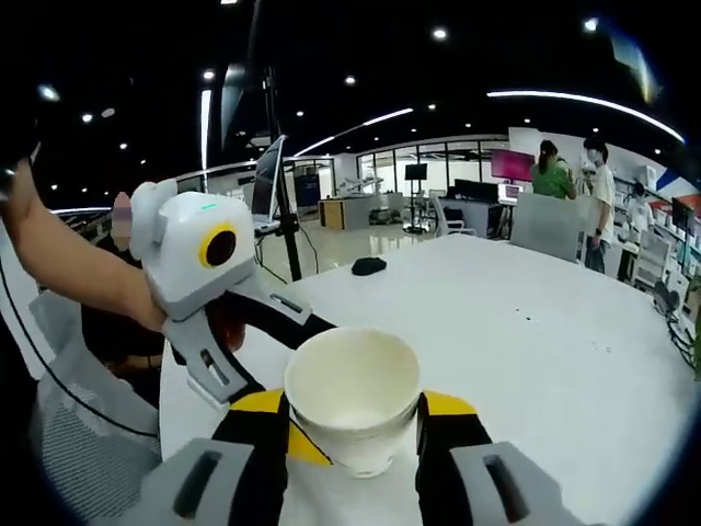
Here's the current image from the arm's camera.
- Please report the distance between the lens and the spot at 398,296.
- The camera is 490 mm from the spot at 398,296.
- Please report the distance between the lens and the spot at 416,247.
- The camera is 849 mm from the spot at 416,247.
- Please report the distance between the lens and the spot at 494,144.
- The camera is 3748 mm from the spot at 494,144.
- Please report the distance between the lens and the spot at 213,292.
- The camera is 132 mm from the spot at 213,292.
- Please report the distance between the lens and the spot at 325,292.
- The camera is 543 mm from the spot at 325,292.
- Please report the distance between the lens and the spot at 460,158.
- The camera is 4407 mm from the spot at 460,158.
